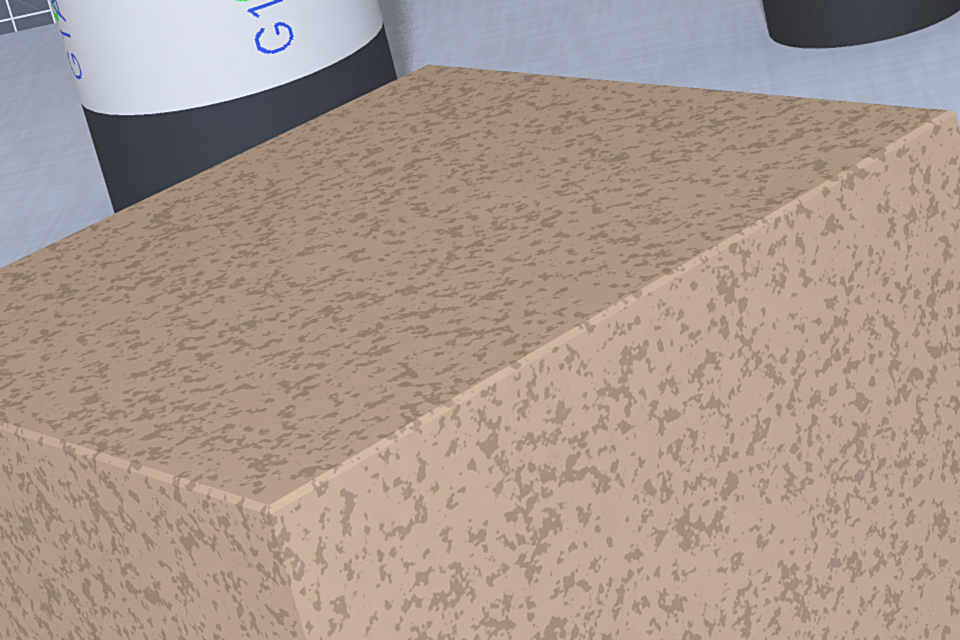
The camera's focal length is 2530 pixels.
[request] How distant is the point at (487,200) from the point at (358,626) in centimetres? Return JSON.
[reply] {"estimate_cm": 9.6}
[request] Identify the one closer to the camera: the point at (358,626) or the point at (487,200). Return JSON.
[reply] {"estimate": "point at (358,626)"}
[request] From the camera, how far is the point at (957,624) in centimetres? Return JSON.
[reply] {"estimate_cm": 40.1}
[request] If I'm looking through this camera, how far away is the point at (106,93) in centimetres? Return JSON.
[reply] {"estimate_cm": 68.5}
[request] Depth estimate for the point at (215,456), please. Give it in centimetres. Return JSON.
[reply] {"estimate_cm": 32.6}
[request] Tell me how far it is between the point at (486,80) and the point at (215,456). Give it in centimetres. Return JSON.
[reply] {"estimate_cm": 14.8}
[request] I need the actual distance from the point at (97,49) to the point at (957,624), not the on-screen one. Give it in centimetres. Return JSON.
[reply] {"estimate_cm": 35.2}
[request] Depth of the point at (486,80) from the viewer in centimetres? Return JSON.
[reply] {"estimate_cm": 45.6}
